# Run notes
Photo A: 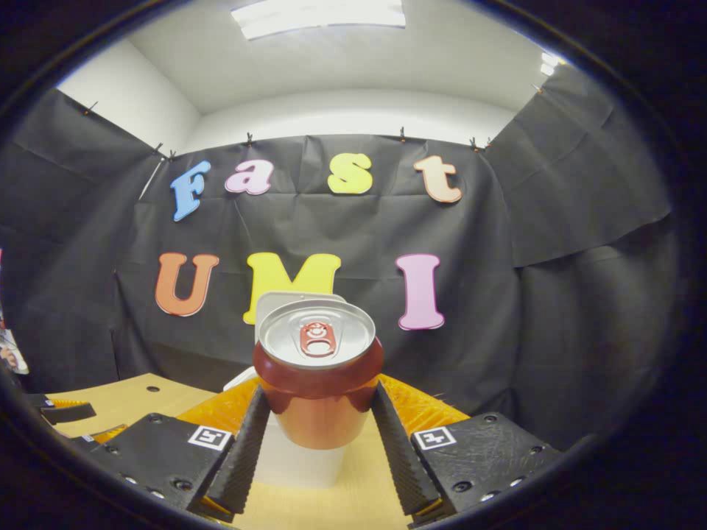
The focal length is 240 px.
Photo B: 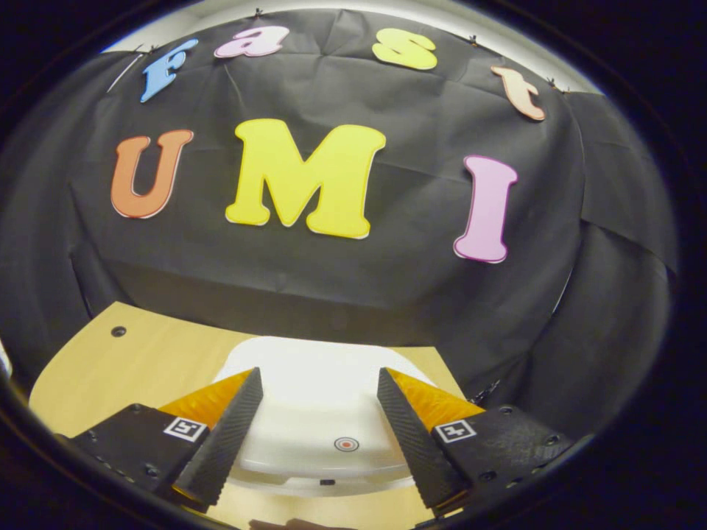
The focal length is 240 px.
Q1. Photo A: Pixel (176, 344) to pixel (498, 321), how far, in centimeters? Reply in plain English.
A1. The Euclidean distance from pixel (176, 344) to pixel (498, 321) measures 126.2 centimetres.

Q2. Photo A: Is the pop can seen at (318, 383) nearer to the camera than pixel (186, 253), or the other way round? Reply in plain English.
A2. Comparing pixel (186, 253) and the pop can seen at (318, 383), the smaller distance from the camera belongs to the pop can seen at (318, 383).

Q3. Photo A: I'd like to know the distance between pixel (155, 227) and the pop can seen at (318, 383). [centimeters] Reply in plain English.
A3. The estimated distance from the pop can seen at (318, 383) to pixel (155, 227) is 121.9 centimetres.

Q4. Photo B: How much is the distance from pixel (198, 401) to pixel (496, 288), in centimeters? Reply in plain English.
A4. The distance separating pixel (198, 401) and pixel (496, 288) is roughly 71.5 centimetres.

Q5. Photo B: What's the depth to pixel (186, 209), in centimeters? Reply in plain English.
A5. The distance between the camera and pixel (186, 209) comes out to 47.0 centimetres.

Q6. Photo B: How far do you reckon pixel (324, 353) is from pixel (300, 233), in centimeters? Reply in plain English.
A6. The 3D distance between pixel (324, 353) and pixel (300, 233) comes to 36.7 centimetres.

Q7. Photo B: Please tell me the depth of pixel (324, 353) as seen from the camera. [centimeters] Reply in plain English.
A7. The depth of pixel (324, 353) is 22.6 centimetres.

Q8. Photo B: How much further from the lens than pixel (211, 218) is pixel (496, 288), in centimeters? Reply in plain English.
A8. The depth gap between pixel (211, 218) and the farther pixel (496, 288) is 10.2 centimetres.

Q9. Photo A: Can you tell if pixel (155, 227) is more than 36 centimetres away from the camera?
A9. Yes.

